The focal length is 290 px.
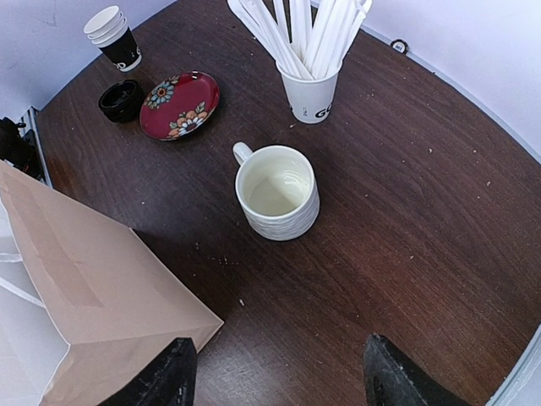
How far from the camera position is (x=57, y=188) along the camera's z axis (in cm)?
46.9

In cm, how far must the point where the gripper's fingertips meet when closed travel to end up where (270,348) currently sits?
27.5

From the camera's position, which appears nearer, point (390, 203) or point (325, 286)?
point (325, 286)

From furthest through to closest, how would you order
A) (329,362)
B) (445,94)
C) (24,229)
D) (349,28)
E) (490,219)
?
(445,94) > (490,219) > (329,362) > (349,28) > (24,229)

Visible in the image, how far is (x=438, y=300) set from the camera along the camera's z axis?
323 mm

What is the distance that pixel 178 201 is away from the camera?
421 mm

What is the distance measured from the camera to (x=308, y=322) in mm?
339

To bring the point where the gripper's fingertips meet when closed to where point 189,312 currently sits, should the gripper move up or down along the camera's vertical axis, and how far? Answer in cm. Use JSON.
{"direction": "down", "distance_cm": 6.7}

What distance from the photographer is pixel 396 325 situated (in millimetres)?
321

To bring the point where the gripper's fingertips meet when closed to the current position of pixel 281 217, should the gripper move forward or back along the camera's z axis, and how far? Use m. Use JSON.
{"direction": "forward", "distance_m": 0.212}

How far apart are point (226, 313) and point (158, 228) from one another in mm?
163

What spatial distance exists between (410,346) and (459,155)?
0.979 ft

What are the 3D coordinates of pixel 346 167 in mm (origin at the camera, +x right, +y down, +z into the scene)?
(104, -48, 406)

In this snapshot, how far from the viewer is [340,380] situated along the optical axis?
1.005 ft

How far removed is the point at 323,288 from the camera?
35.2 cm

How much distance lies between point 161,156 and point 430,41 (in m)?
0.545

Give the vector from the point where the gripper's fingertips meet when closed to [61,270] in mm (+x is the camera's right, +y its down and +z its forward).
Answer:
(-140, -10, 54)

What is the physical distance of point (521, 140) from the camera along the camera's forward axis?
0.393 meters

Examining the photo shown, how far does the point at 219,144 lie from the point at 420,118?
334 mm

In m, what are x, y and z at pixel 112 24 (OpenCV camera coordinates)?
(-0.327, -0.355, 0.440)

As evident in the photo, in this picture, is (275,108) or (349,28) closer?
(349,28)

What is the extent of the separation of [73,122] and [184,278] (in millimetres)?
471

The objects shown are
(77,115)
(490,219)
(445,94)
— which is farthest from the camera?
(77,115)

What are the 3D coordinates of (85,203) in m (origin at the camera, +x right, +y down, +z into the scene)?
(-0.344, 0.004, 0.445)

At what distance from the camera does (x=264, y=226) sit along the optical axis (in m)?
0.331

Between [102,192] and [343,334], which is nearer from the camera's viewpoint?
[343,334]

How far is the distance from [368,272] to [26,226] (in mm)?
365
